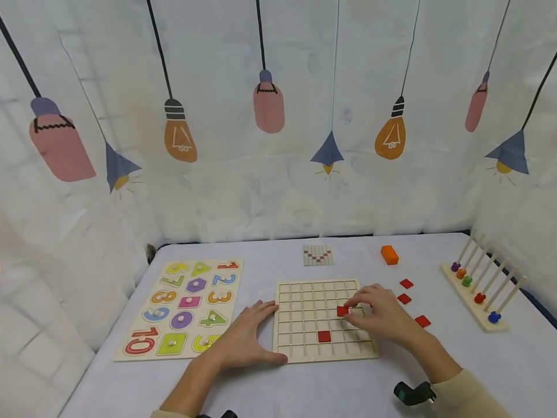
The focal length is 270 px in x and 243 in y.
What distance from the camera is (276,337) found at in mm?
593

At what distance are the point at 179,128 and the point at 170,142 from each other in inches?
2.01

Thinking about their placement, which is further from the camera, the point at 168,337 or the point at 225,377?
the point at 168,337

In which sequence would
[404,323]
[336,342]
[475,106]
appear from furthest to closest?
[475,106] > [336,342] > [404,323]

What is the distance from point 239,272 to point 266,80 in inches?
21.86

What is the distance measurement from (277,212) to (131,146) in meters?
0.43

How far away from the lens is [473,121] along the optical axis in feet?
2.17

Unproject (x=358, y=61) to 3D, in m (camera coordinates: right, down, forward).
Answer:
(0.175, -0.358, 0.575)

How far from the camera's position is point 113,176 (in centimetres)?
67.0

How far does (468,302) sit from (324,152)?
21.58 inches

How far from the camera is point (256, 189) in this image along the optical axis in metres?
0.80

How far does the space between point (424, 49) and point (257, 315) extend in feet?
2.42

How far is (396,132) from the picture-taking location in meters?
0.67

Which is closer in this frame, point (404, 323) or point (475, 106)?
point (404, 323)

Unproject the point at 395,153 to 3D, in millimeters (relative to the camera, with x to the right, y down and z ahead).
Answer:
(323, -171, 712)

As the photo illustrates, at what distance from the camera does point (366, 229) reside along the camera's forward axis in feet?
2.88

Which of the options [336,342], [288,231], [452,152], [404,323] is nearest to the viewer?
[404,323]

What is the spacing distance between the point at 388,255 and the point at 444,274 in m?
0.16

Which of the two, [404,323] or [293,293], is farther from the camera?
[293,293]

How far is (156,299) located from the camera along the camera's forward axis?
27.86 inches

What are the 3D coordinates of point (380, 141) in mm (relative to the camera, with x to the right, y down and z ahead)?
(270, -198, 690)

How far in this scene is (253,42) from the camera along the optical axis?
0.58 meters

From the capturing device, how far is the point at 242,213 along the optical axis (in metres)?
0.85
